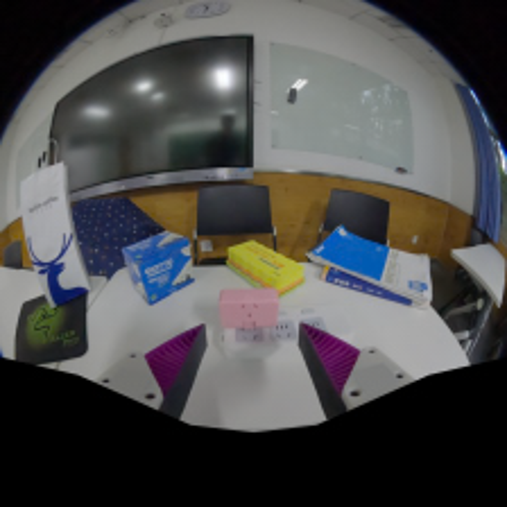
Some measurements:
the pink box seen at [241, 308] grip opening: 6.2 cm
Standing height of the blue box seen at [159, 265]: 9.5 cm
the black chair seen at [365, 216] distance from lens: 110.0 cm
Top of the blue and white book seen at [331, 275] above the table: 2.3 cm
